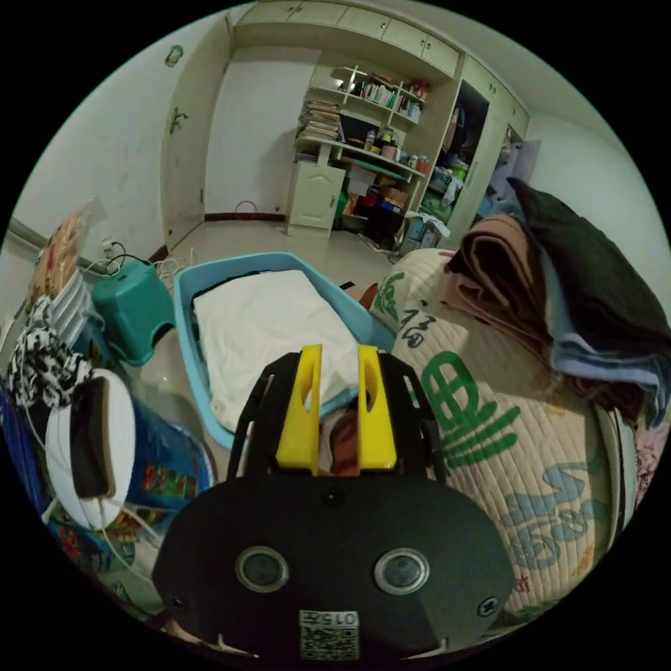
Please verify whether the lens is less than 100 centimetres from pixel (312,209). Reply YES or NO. NO
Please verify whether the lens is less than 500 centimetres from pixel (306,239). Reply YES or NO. YES
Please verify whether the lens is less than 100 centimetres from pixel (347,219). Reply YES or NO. NO
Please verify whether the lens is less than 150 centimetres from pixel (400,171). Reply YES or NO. NO
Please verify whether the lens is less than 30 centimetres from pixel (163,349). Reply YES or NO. NO
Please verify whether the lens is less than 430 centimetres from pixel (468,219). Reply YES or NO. YES
